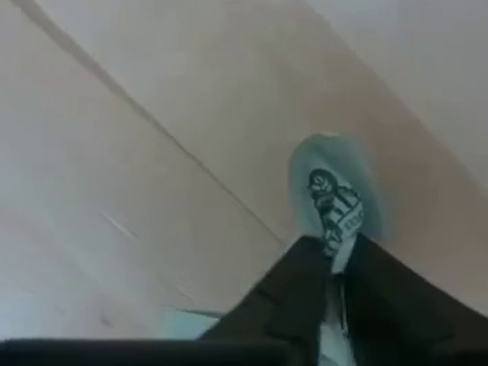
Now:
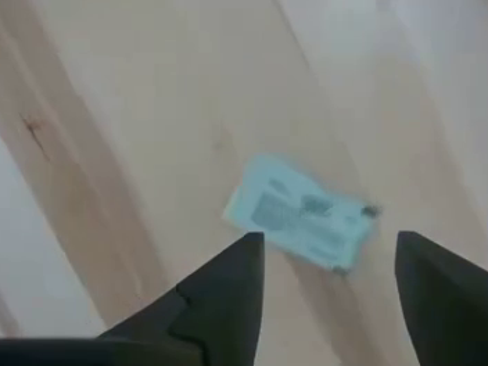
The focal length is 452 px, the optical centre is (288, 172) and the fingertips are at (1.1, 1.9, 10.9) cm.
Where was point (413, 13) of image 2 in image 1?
out of view
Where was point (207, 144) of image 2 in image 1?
[91, 317]
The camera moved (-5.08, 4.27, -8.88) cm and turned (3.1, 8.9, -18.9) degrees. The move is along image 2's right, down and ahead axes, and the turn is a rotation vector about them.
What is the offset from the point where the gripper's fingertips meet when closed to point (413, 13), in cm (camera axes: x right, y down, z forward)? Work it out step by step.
Match in image 1: out of view, so can't triangulate
Estimated depth ≈ 20.4 cm
Right of the camera = (x - centre x) * depth / focal length = (413 - 288) * 20.4 / 452 = 5.6 cm
Down from the camera = (y - centre y) * depth / focal length = (13 - 172) * 20.4 / 452 = -7.2 cm
Offset = (right, down, depth) - fingertips = (5.6, -7.2, 20.4) - (1.1, 1.9, 10.9) = (4.5, -9.1, 9.5) cm
Would the fingertips close on that exact spot? no
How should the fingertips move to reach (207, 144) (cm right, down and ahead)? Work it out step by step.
Match in image 1: (91, 317)
Lens distortion: small
Without the rotation = (91, 317) rotated by (-3.1, -8.9, 18.9) degrees = (-49, 267)
Disparity in x = -49 - 207 = -256 px
Pixels from centre = -49 - 288 = -337 px
Depth = (focal length * move right - pixels from centre * move ahead) / disparity = (452 * (-5.08) - (-337) * (-8.88)) / (-256) = (-2296.16 - 2992.56) / (-256) = -5288.72 / (-256) = 20.7 cm
Right of the camera = (x - centre x) * depth / focal length = (207 - 288) * 20.7 / 452 = -3.7 cm
Down from the camera = (y - centre y) * depth / focal length = (144 - 172) * 20.7 / 452 = -1.3 cm
Offset = (right, down, depth) - fingertips = (-3.7, -1.3, 20.7) - (1.1, 1.9, 10.9) = (-4.8, -3.2, 9.8) cm
Would the fingertips close on that exact spot? no
